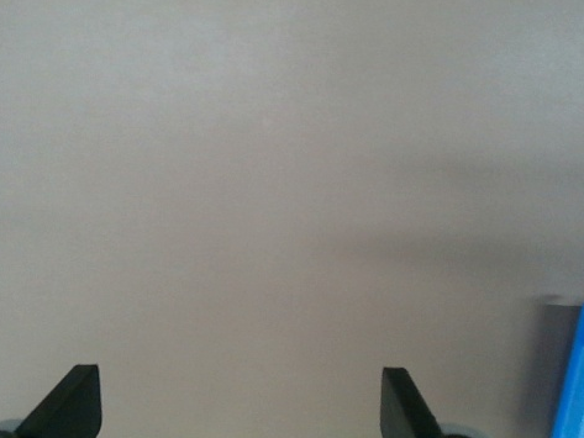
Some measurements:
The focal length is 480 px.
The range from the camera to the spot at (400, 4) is 51 cm.
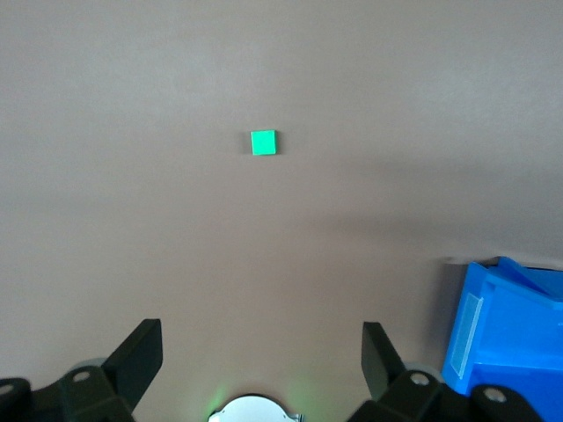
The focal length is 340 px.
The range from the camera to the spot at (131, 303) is 63 cm.
